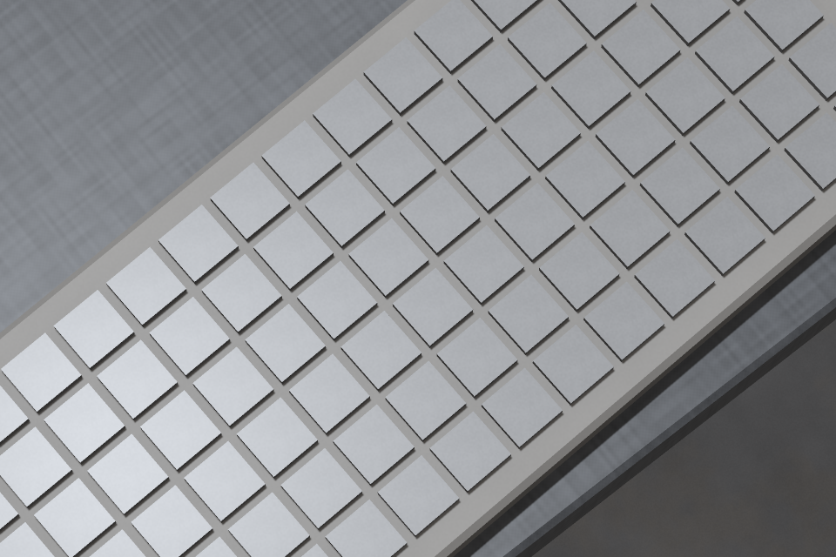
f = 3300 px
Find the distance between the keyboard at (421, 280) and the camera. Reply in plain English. 93 centimeters from the camera.
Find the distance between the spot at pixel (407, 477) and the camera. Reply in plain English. 91 centimeters from the camera.
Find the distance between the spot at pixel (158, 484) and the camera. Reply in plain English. 91 centimeters from the camera.
